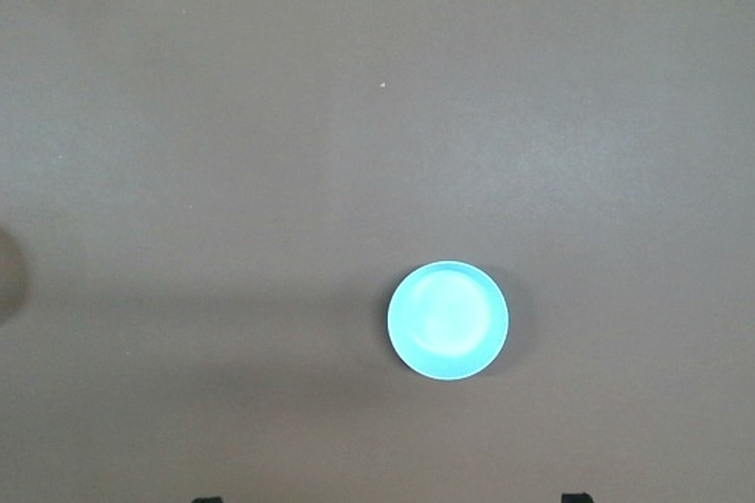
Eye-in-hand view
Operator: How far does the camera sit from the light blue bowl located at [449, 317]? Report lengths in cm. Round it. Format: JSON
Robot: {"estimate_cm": 60}
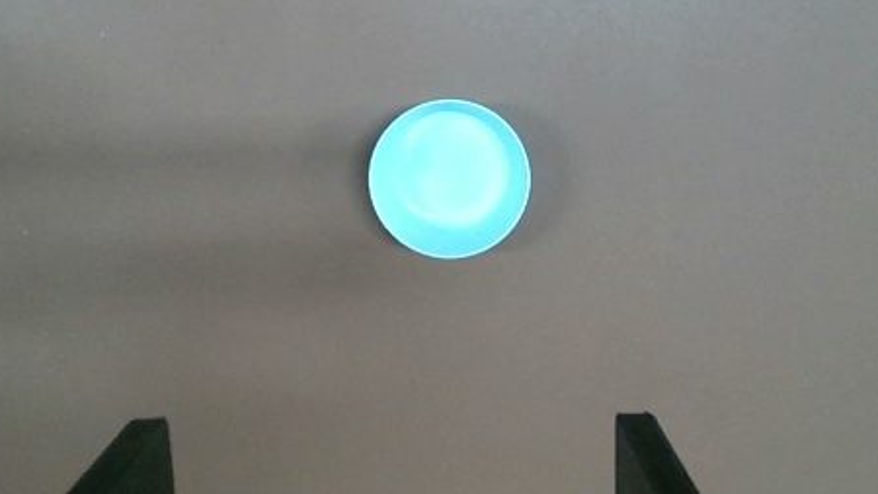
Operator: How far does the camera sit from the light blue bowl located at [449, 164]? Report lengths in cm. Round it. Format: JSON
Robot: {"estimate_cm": 60}
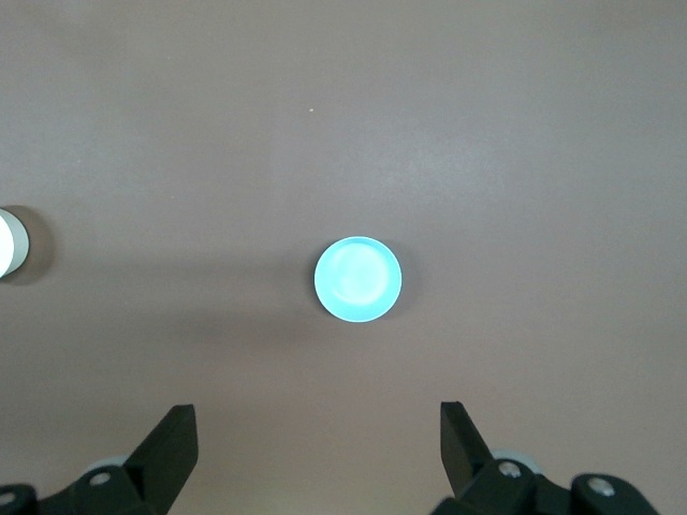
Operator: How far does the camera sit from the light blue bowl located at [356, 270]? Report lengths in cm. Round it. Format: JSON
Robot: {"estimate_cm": 61}
